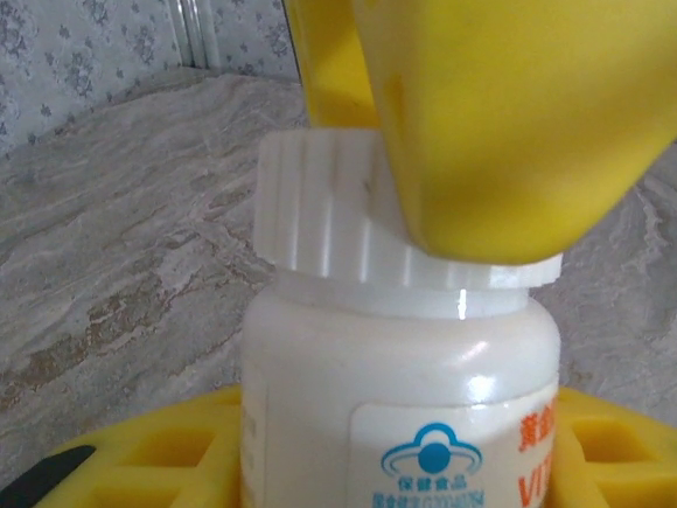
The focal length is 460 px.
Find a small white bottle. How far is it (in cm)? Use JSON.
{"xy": [397, 357], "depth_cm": 5.0}
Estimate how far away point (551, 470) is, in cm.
5.9
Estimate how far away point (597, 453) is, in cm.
6.8
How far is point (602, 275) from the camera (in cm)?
34.8
